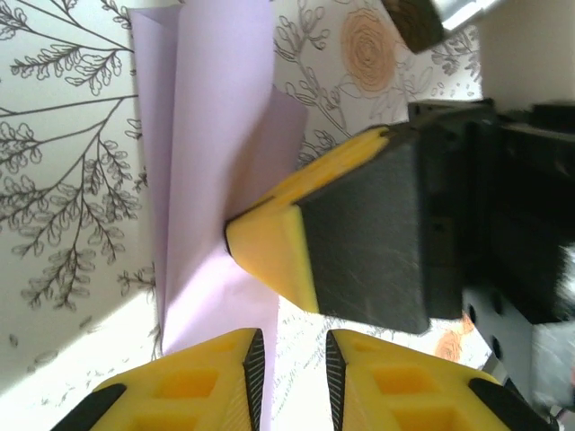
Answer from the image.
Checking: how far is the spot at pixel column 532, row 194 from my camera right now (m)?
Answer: 0.089 m.
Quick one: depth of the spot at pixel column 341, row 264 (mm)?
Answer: 100 mm.
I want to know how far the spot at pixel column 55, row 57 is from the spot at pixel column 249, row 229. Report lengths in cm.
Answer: 7.1 cm.
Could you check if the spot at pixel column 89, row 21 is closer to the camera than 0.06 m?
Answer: No.
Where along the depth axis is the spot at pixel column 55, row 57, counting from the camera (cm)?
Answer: 9.3 cm.
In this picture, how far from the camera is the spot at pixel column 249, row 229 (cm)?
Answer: 11.2 cm.
